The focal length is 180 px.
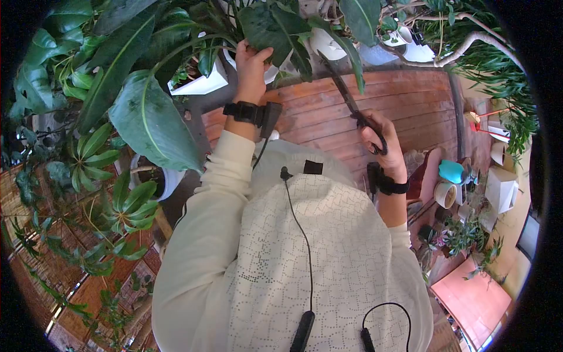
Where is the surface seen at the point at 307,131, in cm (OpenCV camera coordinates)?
(27.9, -33.2, 129.4)

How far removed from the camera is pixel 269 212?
236 millimetres

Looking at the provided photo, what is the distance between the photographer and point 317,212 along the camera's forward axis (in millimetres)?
258

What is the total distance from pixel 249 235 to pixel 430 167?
119.9cm

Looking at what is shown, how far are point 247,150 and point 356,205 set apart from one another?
22.3 cm

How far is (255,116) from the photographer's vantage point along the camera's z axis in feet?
1.028

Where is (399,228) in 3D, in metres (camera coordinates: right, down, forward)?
(0.284, 0.115, 0.306)

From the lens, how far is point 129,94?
0.743ft

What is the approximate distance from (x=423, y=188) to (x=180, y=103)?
1.936m

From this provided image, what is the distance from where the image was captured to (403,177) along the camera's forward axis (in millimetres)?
282

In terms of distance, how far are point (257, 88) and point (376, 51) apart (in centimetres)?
129.8

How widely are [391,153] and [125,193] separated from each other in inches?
32.55

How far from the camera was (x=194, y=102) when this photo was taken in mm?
1323

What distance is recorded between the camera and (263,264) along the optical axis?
170 millimetres

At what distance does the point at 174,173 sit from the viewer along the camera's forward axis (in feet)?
3.745

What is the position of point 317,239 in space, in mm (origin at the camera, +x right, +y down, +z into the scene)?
(61, 82, 217)

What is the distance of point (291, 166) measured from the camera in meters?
0.367
